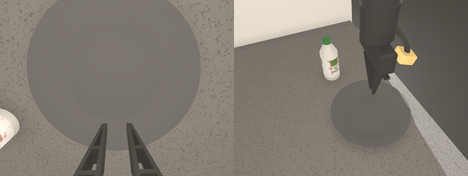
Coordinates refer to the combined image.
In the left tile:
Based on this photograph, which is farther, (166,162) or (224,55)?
(166,162)

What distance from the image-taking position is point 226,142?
10.22 inches

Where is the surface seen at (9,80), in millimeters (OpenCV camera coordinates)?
(-177, -12, 222)

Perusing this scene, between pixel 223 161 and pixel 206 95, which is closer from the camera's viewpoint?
pixel 206 95

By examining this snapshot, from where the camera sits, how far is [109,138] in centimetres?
24.2

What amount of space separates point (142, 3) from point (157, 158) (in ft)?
0.908

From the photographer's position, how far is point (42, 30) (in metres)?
0.176

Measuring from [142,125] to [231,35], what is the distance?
7.48 inches

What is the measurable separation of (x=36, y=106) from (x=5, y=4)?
0.516 feet

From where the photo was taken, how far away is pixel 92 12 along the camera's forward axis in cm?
17.3

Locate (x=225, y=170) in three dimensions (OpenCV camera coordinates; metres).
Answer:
(0.230, 0.175, 0.286)

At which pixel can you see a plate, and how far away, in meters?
(113,68), 0.208 meters

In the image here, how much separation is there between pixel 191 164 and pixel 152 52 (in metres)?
0.250

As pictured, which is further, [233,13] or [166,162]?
[166,162]

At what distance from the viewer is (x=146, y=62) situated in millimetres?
204

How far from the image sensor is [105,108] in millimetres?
233

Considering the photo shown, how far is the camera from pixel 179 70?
0.198 m

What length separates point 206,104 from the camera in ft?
0.759
